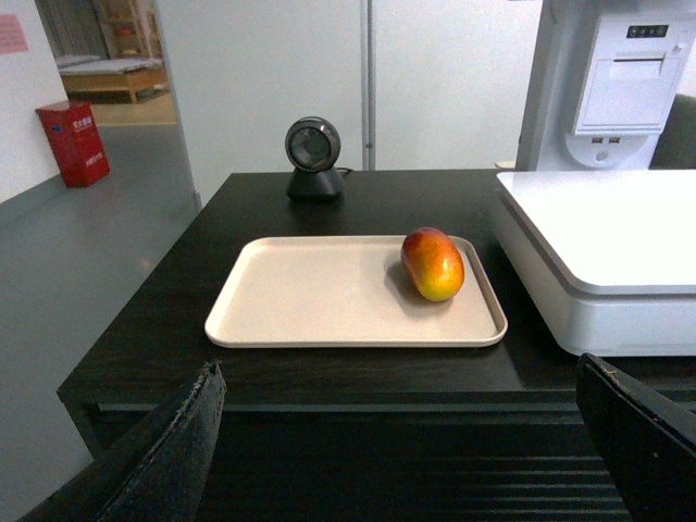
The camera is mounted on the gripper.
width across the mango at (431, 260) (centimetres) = 6
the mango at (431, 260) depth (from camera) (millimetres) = 458
